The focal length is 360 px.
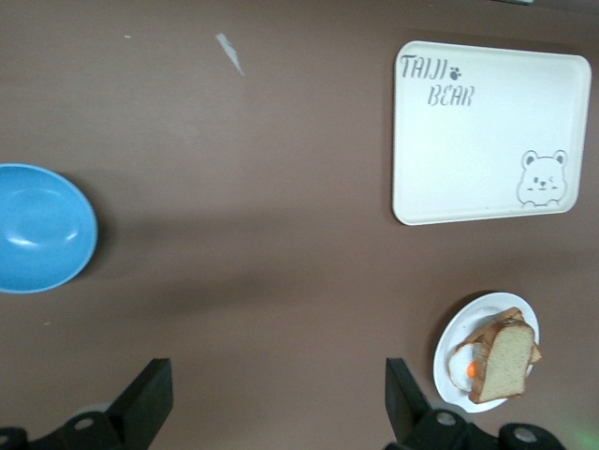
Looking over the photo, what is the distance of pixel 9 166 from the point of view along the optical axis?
35.4cm

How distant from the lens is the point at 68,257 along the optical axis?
0.41 meters

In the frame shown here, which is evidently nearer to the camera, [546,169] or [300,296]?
[300,296]

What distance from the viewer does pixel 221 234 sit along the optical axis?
0.48 m

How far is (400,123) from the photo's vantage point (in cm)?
53.0

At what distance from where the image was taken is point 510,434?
9.5 centimetres

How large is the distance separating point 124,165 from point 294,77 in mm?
240

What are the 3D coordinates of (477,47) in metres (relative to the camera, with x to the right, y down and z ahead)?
(0.266, -0.276, 0.546)

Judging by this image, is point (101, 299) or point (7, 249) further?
point (101, 299)

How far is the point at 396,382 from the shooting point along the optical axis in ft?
0.43

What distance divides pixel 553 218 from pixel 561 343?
26.3 centimetres

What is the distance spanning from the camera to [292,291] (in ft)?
1.72

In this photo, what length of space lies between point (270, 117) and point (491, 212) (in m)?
0.40

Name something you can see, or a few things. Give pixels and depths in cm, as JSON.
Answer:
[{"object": "plate", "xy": [452, 337], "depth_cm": 60.9}, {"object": "top slice", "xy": [504, 362], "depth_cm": 59.3}]

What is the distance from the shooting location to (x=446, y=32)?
1.738 ft

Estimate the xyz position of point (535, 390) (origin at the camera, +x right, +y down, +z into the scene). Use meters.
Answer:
(0.468, 0.323, 0.721)

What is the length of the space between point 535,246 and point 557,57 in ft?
1.05

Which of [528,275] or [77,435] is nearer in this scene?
[77,435]
